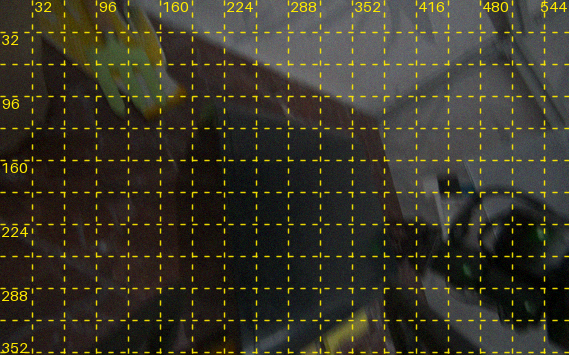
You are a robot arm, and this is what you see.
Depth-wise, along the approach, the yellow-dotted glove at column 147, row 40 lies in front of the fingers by 310 millimetres.
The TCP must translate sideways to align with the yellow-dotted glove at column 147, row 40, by 213 millimetres left.
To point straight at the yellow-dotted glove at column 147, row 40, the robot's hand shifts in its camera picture up.
